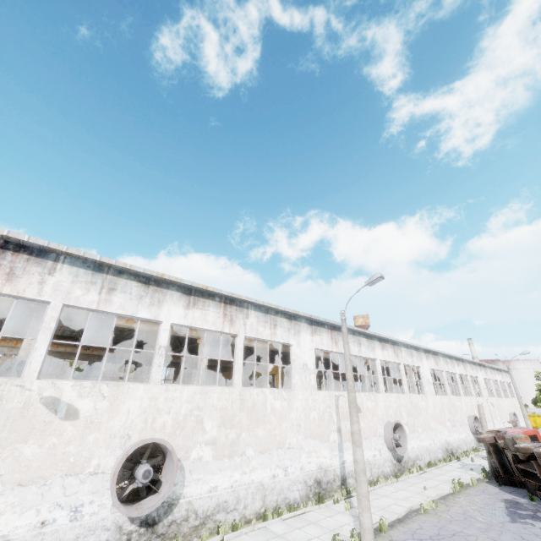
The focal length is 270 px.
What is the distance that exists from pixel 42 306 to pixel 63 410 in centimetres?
522

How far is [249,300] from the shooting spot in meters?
15.3

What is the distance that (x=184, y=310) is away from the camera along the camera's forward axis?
514 inches

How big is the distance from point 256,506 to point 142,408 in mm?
7022

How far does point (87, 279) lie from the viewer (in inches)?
427

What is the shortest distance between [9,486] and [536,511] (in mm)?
22061

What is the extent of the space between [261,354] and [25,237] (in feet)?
91.6

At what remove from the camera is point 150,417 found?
10.7 meters

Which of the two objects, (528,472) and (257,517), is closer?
(257,517)

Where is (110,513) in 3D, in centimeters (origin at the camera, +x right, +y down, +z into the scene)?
(-534, 811, 902)

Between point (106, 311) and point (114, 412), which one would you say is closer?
point (114, 412)

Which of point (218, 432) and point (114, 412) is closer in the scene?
point (114, 412)

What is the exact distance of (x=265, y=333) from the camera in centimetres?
1582

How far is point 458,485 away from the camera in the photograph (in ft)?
54.5

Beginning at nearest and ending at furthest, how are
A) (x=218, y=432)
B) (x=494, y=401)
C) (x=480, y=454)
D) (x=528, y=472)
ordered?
1. (x=218, y=432)
2. (x=528, y=472)
3. (x=480, y=454)
4. (x=494, y=401)

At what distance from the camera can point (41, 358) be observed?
362 inches

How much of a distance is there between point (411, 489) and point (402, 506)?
11.3 ft

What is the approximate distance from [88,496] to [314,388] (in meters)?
11.8

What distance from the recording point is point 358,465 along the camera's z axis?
1091 centimetres

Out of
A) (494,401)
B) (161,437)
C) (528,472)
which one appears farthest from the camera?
(494,401)

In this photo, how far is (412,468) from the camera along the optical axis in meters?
20.0

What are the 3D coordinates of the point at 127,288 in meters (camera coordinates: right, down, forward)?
(-6.19, 0.79, 11.69)

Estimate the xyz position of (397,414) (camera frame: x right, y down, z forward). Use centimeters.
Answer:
(1027, 1164, 2184)
